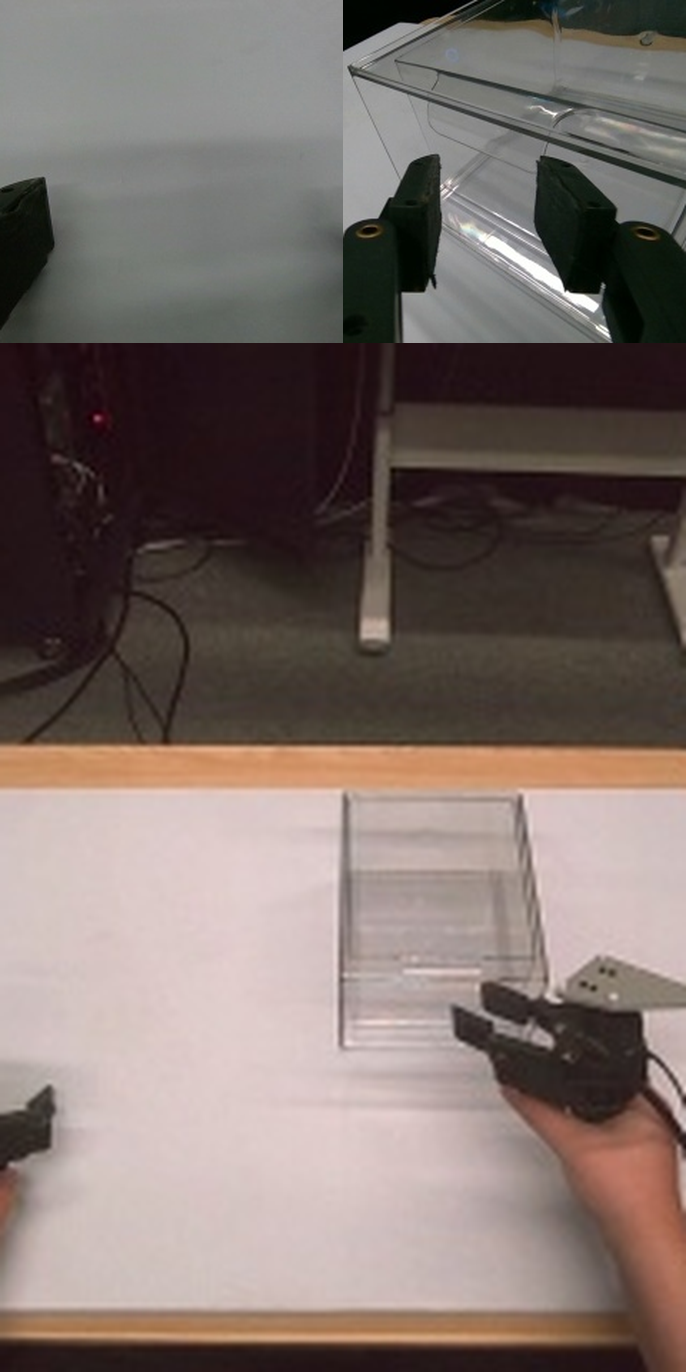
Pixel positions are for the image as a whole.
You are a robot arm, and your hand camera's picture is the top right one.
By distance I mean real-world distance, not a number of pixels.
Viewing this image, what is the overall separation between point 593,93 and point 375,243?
0.957ft

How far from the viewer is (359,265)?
5.8cm

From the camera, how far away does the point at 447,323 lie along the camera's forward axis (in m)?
0.163

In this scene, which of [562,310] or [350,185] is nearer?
[562,310]

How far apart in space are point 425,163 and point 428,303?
4.24 inches

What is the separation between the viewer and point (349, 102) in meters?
0.358

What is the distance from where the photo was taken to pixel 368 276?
0.180ft

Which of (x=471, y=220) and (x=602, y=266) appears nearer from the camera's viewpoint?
(x=602, y=266)

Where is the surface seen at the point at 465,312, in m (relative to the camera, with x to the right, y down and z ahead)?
(-0.027, 0.077, 0.167)

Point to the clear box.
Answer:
(590, 107)

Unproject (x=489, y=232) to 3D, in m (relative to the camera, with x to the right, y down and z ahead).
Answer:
(-0.017, 0.040, 0.203)

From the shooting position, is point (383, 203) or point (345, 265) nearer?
point (345, 265)

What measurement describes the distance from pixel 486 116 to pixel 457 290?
0.116 meters

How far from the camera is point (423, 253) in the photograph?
7.5cm

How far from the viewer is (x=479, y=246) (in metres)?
0.196

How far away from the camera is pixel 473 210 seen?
21.6 centimetres

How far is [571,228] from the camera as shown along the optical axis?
0.079m

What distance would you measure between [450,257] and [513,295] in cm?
4.6
